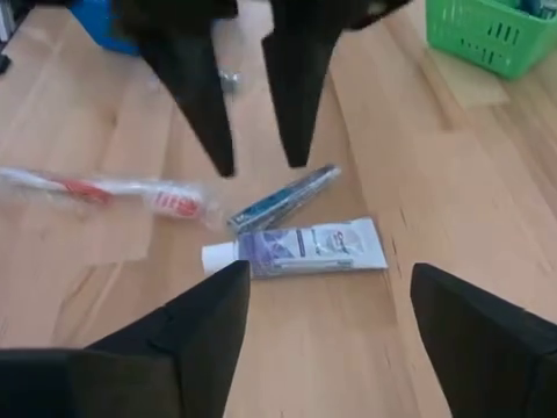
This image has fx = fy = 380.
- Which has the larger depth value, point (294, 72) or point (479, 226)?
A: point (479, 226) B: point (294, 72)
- A: point (479, 226)
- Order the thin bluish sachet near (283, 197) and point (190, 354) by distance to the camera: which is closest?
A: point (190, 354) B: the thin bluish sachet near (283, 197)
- A: point (190, 354)
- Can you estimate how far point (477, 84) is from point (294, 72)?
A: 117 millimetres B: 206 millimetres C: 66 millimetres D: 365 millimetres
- B: 206 millimetres
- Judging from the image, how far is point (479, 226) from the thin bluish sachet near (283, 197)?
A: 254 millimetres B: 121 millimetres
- B: 121 millimetres
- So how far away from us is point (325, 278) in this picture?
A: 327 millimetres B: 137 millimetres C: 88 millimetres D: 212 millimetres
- D: 212 millimetres
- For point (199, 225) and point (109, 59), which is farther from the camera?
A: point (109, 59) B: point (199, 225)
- A: point (109, 59)
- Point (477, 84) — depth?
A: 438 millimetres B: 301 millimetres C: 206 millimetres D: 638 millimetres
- B: 301 millimetres
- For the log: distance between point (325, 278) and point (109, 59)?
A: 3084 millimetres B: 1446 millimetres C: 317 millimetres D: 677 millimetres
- C: 317 millimetres
